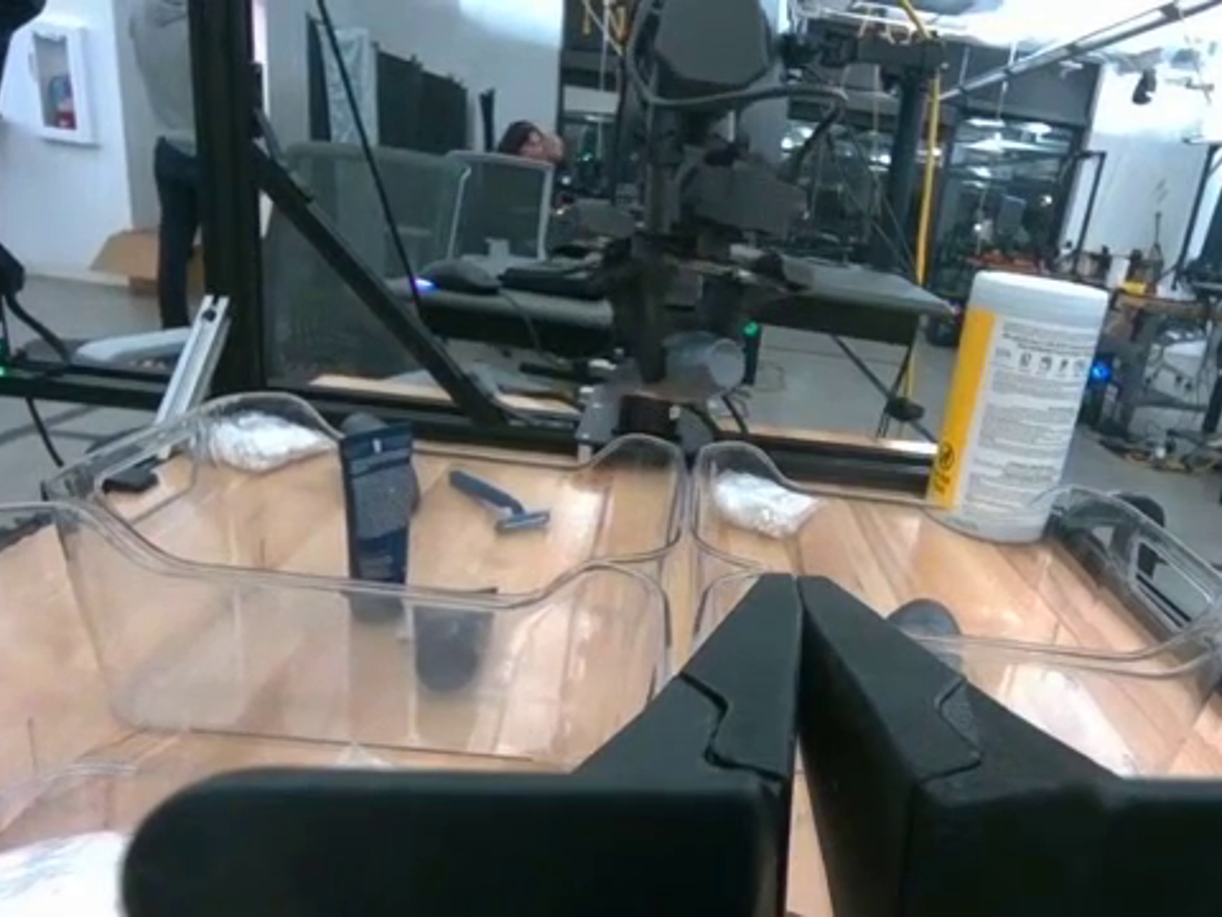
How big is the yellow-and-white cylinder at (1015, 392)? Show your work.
Real size ≈ 21.4 cm
Opposite edges: (979, 537), (1043, 280)
Size in pixels = √((1043 - 979)² + (537 - 280)²) = 265 px
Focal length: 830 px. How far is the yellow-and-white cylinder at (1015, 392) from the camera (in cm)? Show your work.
Depth = focal length × real size / size in pixels = 830 × 21.4 / 265 = 67.0 cm
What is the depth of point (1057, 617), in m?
0.575
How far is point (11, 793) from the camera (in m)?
0.309
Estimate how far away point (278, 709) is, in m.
0.346
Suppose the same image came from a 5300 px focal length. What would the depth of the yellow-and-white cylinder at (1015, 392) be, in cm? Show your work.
Depth = focal length × real size / size in pixels = 5300 × 21.4 / 265 = 428.0 cm
